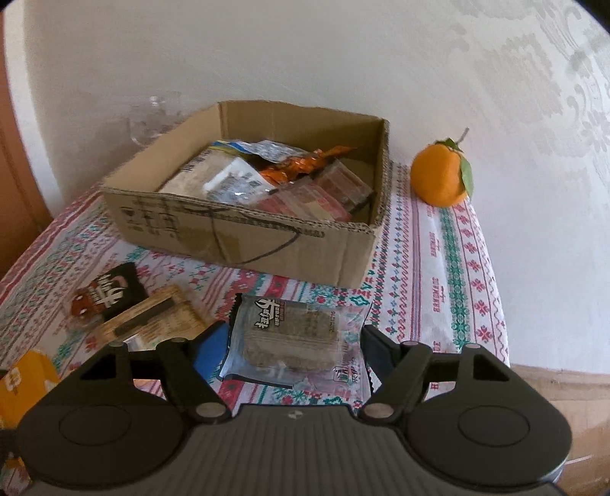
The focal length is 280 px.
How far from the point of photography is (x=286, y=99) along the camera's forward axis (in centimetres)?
37.8

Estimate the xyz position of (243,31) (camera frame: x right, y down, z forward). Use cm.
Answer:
(-7.6, -34.0, 31.2)

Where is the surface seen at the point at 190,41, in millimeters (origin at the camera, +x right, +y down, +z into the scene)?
(-172, -359, 335)

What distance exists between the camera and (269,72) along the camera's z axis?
35.3cm

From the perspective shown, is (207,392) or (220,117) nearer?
(207,392)

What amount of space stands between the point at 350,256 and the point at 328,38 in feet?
1.04

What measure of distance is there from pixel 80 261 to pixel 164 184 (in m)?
0.14

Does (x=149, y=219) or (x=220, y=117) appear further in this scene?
(x=220, y=117)

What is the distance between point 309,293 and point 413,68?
32.7 cm

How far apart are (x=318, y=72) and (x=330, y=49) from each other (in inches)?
1.62

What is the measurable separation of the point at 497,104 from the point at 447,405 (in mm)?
420

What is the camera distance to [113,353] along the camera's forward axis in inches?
2.95

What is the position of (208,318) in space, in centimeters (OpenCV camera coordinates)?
(-6.1, 4.0, 19.2)

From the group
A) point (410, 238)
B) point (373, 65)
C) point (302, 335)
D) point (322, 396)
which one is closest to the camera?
point (302, 335)

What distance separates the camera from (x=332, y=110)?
348 mm

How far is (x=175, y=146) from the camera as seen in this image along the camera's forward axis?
1.030 ft

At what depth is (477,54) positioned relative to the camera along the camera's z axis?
24.3 centimetres

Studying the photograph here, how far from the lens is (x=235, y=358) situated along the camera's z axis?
0.12 m

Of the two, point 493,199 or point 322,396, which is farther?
point 493,199

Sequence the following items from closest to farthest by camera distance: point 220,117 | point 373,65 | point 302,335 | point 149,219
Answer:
point 302,335
point 149,219
point 373,65
point 220,117

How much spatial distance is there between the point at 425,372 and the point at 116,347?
0.327 feet

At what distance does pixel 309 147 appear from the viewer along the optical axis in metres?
0.39

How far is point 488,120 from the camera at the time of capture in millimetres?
299
